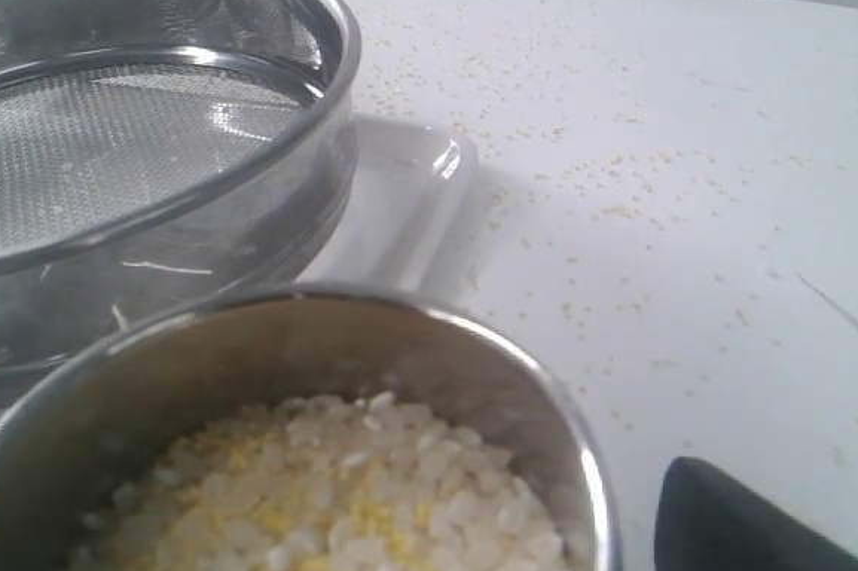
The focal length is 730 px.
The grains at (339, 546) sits 32 mm from the gripper's fingertips.
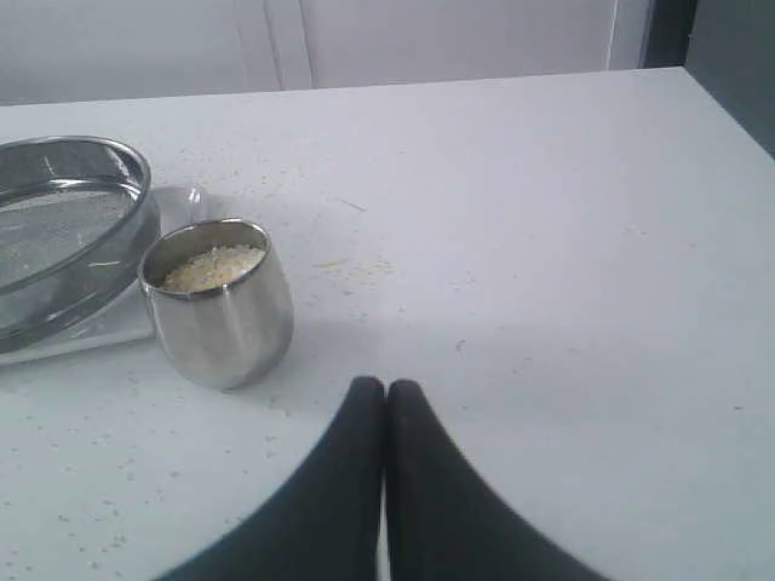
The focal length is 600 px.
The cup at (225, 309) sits 194 mm from the gripper's fingertips.
